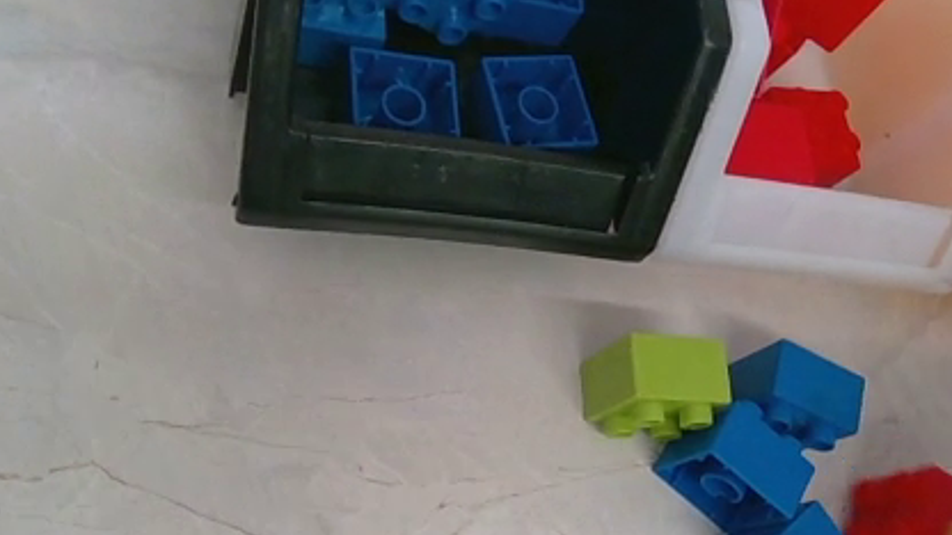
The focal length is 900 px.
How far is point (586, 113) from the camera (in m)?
0.28
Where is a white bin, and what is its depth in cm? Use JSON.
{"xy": [932, 53], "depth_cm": 30.7}
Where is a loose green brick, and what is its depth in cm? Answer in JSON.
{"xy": [655, 380], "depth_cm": 24.9}
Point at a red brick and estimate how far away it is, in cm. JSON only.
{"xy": [914, 529], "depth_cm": 27.1}
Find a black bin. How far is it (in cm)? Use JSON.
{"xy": [431, 188], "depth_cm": 23.7}
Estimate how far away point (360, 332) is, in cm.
25.8
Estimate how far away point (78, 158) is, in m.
0.24
